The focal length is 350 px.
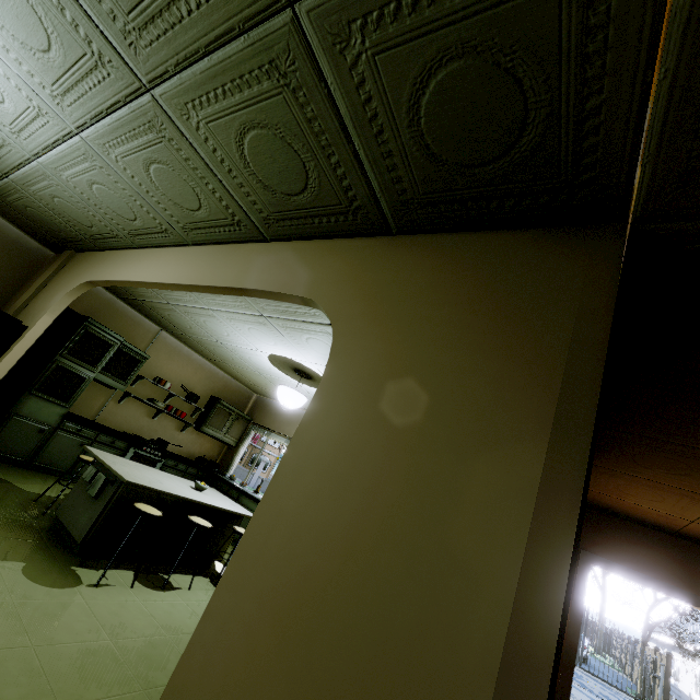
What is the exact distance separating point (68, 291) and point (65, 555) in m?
2.70

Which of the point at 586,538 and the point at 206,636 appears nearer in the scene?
the point at 206,636

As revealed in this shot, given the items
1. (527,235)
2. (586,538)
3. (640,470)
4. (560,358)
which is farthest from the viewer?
(586,538)

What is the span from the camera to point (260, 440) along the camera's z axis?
136 feet

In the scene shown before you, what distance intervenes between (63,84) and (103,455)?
3.57 m

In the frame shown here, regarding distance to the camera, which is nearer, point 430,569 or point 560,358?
point 430,569

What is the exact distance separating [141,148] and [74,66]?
0.44m

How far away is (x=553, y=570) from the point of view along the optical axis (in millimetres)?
880

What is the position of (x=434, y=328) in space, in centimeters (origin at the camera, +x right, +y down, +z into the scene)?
(35, -9, 144)

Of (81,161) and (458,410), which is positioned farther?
(81,161)

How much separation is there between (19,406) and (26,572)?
10.2 feet

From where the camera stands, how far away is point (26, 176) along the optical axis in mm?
3252

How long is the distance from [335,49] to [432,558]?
1688mm

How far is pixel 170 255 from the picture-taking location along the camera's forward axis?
3.17m

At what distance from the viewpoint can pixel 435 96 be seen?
3.99 ft

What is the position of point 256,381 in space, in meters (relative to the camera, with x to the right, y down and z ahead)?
(-1.92, 0.64, 7.20)

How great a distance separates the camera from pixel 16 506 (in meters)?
3.75

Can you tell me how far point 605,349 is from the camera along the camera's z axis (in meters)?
1.11

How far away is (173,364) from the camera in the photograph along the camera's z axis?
23.1 ft

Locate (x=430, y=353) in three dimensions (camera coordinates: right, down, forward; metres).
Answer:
(0.32, 0.02, 1.39)

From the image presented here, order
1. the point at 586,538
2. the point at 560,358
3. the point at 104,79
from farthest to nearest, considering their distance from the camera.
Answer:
1. the point at 586,538
2. the point at 104,79
3. the point at 560,358

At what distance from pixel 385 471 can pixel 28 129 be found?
11.2ft

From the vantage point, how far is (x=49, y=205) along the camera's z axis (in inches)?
143
